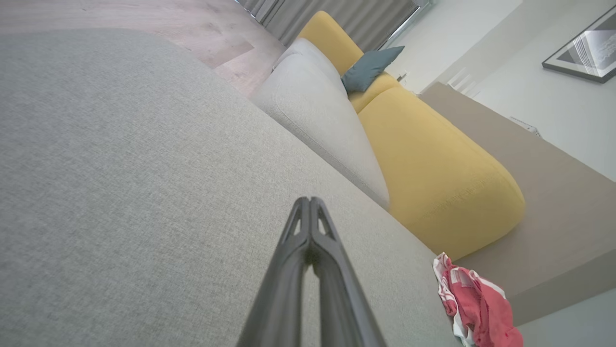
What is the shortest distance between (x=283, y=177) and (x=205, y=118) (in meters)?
0.125

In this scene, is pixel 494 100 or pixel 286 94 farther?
pixel 494 100

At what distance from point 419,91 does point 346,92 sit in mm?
579

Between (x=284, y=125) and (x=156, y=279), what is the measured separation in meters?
0.541

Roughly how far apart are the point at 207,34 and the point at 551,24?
2.376 meters

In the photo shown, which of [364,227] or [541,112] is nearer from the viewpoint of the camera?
[364,227]

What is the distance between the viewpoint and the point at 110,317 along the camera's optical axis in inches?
5.15

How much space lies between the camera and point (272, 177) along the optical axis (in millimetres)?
308

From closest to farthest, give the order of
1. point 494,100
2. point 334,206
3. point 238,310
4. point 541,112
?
1. point 238,310
2. point 334,206
3. point 541,112
4. point 494,100

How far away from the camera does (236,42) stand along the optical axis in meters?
1.864

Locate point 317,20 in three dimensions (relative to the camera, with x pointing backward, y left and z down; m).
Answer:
(-2.505, -0.102, -1.764)

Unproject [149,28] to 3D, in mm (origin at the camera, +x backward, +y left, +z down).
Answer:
(-1071, 746, -734)

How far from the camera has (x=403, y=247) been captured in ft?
1.557

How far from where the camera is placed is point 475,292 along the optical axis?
0.437m

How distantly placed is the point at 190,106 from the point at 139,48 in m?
0.121

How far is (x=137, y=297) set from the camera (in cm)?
14.5

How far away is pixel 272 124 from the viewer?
441mm

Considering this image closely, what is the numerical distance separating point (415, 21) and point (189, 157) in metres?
3.689

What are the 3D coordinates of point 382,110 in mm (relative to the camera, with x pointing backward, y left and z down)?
(-1432, -454, -449)

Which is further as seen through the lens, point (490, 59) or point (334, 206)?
point (490, 59)

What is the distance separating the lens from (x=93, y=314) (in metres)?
0.127

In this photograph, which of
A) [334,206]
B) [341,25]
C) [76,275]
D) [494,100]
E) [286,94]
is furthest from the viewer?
[341,25]

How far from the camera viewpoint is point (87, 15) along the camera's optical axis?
32.53 inches
